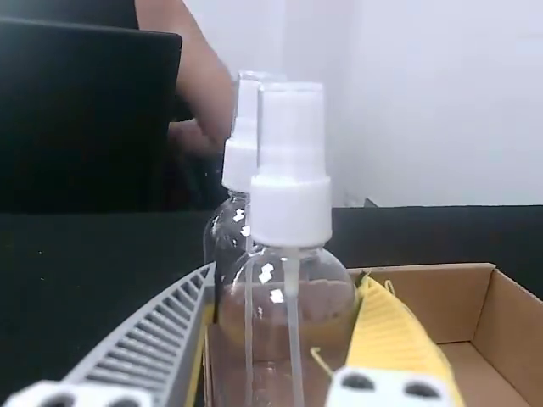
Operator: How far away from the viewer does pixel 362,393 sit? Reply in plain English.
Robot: 71 millimeters, roughly.
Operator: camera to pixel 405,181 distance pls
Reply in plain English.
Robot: The depth is 1064 millimeters.
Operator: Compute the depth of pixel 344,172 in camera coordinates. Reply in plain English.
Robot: Approximately 1397 millimeters.
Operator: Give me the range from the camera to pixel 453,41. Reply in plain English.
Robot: Roughly 874 millimeters.
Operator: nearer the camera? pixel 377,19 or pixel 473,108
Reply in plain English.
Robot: Pixel 473,108, it seems.
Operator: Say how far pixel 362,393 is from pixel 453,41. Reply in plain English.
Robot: I get 985 millimeters.
